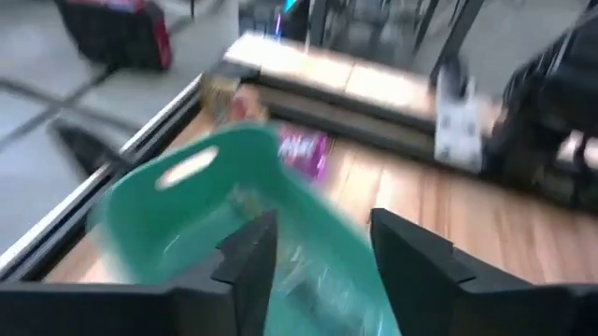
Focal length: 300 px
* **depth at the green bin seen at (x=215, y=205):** 11.1 inches
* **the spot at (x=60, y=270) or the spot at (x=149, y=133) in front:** The spot at (x=60, y=270)
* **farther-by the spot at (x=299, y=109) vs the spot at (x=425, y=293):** 11.8 inches
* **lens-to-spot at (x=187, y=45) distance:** 85.9 inches
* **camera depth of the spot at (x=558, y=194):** 12.7 inches
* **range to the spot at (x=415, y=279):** 3.0 inches
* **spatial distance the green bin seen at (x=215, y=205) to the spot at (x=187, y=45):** 88.6 inches
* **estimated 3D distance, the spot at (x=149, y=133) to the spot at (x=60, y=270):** 5.8 inches
